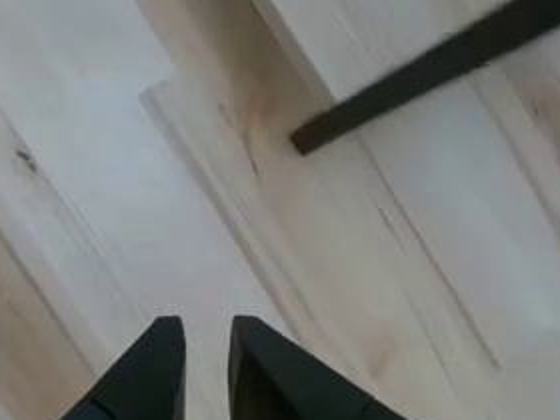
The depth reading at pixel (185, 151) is 267 millimetres.
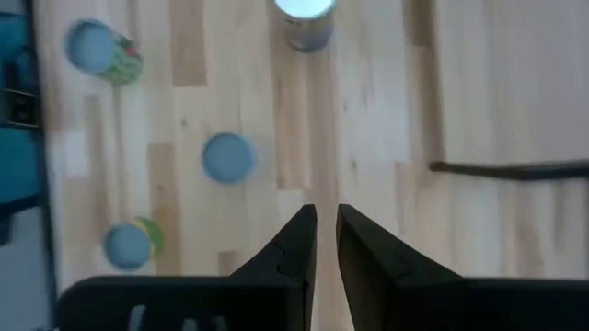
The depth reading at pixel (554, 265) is 384 millimetres.
